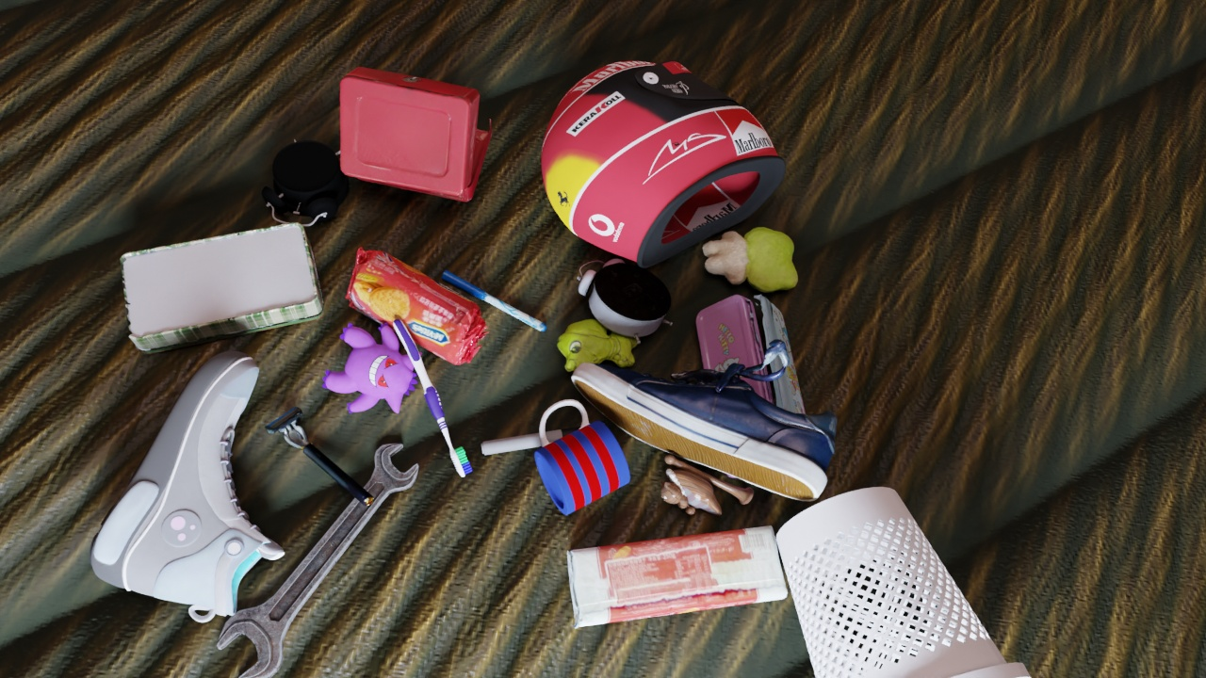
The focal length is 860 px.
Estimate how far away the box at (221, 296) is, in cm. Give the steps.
Edges: (125, 306), (316, 270)
Actual span ~ 22.0 cm
Apparent span = sqrt((316 - 125)**2 + (306 - 270)**2) = 194 px
Depth = focal length * actual span / apparent span = 860 * 22.0 / 194 = 97.5 cm
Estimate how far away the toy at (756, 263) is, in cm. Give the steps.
Edges: (701, 250), (794, 250)
Actual span ~ 11.6 cm
Apparent span = 794 - 701 = 93 px
Depth = focal length * actual span / apparent span = 860 * 11.6 / 93 = 107.3 cm
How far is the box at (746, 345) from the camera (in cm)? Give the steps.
Edges: (760, 294), (760, 396)
Actual span ~ 11.9 cm
Apparent span = 396 - 294 = 102 px
Depth = focal length * actual span / apparent span = 860 * 11.9 / 102 = 100.3 cm
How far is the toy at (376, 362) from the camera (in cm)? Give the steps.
Edges: (323, 380), (417, 380)
Actual span ~ 10.3 cm
Apparent span = 417 - 323 = 94 px
Depth = focal length * actual span / apparent span = 860 * 10.3 / 94 = 94.2 cm
